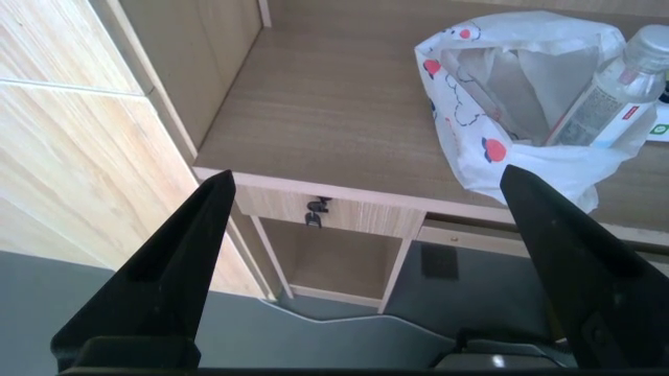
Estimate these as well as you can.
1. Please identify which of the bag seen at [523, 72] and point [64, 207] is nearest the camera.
bag seen at [523, 72]
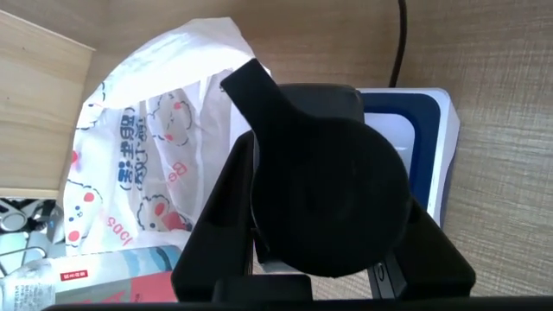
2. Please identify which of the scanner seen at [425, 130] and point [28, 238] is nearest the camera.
scanner seen at [425, 130]
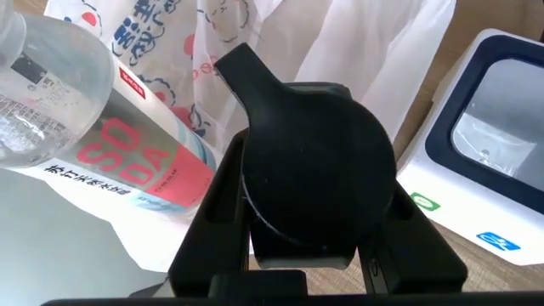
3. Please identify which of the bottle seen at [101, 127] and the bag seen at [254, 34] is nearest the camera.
bottle
